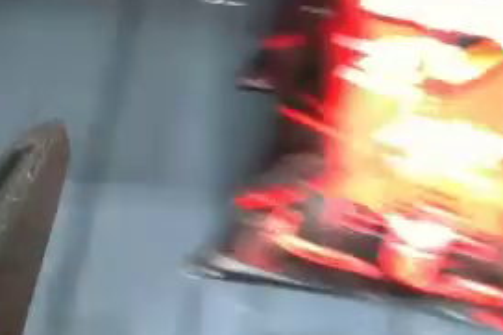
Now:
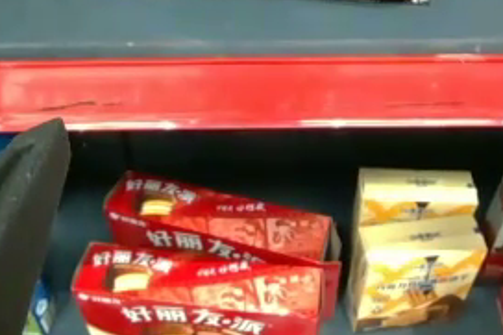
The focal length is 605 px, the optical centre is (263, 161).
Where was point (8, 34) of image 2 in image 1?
out of view
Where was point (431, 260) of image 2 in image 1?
out of view
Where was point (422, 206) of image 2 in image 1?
out of view
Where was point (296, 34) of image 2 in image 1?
out of view
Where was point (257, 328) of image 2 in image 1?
out of view
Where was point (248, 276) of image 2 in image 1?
out of view
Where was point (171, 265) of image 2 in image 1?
out of view
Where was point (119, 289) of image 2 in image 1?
out of view
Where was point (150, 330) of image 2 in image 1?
out of view
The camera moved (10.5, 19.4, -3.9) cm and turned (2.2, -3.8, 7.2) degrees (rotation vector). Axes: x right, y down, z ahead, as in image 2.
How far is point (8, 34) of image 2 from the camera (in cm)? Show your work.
In image 1: out of view, so can't triangulate
Depth ≈ 35.3 cm
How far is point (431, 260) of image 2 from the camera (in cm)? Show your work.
In image 1: out of view, so can't triangulate
Depth ≈ 64.7 cm
